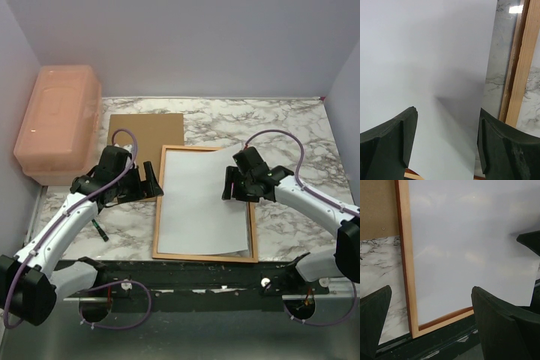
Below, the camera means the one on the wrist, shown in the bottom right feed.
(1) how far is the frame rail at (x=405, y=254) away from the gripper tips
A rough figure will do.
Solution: 114 millimetres.
